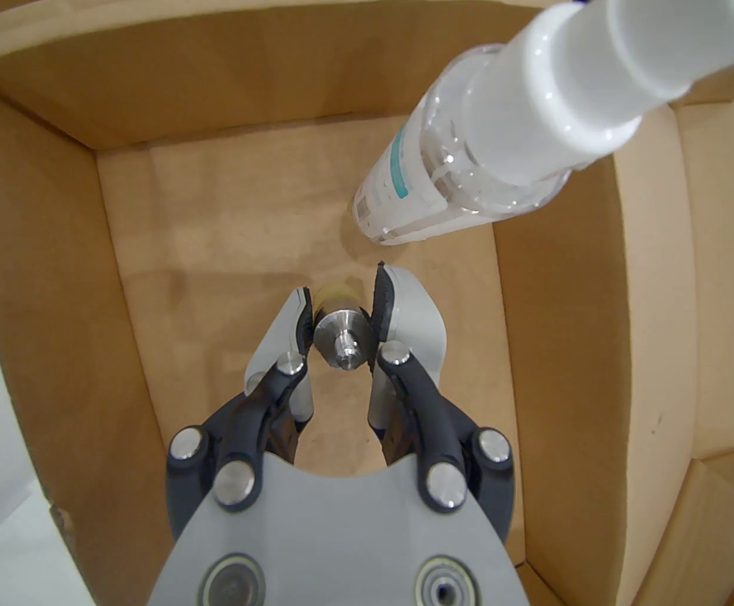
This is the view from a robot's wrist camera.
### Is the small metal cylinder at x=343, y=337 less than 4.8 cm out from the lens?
no

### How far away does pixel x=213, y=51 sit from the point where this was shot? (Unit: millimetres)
Approximately 85 mm.

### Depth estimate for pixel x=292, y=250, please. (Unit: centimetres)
Close to 15 cm.

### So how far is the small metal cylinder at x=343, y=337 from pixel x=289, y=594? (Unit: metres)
The distance is about 0.07 m.

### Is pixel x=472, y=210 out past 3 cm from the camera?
yes

